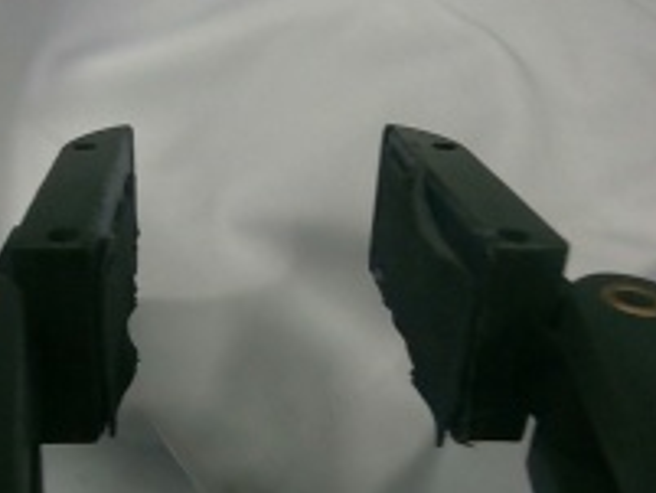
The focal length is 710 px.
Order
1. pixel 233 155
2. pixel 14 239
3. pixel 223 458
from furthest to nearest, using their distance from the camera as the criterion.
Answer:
pixel 233 155, pixel 223 458, pixel 14 239

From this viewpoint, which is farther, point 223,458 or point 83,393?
point 223,458

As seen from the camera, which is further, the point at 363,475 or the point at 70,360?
the point at 363,475

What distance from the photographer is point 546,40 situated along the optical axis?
0.571 ft

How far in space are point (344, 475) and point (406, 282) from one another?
4.1cm

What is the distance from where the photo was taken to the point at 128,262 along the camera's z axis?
9.0 cm

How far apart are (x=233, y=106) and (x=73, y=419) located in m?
0.095

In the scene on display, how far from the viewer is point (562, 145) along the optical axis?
0.159m

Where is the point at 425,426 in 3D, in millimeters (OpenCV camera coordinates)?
(16, 30, 126)

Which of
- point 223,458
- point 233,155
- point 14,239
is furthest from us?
point 233,155

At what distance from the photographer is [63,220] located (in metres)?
0.077

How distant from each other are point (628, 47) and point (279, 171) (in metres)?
0.088

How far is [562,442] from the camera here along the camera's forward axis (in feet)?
0.247

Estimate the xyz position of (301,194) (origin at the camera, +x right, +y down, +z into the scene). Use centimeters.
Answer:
(-0.6, -1.1, 14.8)

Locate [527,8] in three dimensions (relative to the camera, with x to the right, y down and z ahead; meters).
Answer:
(0.047, -0.058, 0.179)

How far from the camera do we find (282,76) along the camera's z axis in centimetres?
16.2

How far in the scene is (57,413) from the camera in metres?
0.077

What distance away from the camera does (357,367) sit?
13.1 cm

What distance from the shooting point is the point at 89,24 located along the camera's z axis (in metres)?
0.165

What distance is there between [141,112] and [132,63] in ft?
0.049

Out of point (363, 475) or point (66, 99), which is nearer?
point (363, 475)

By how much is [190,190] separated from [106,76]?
38 millimetres

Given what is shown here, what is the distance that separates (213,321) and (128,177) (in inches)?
1.71
